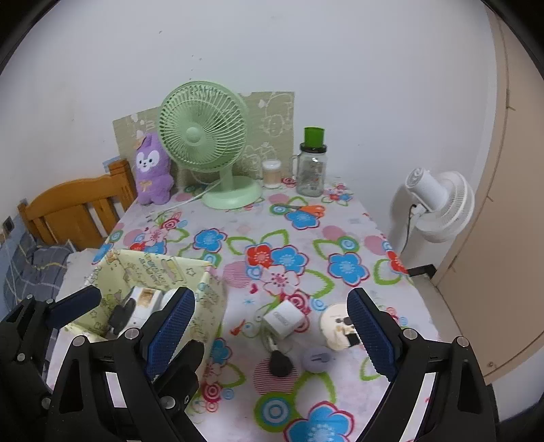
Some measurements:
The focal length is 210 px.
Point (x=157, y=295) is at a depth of 29.1cm.
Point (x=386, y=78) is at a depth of 46.4cm.
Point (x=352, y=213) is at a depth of 50.7cm.
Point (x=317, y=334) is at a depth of 27.1cm.
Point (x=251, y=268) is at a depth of 37.4cm.
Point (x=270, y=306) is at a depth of 31.4cm.
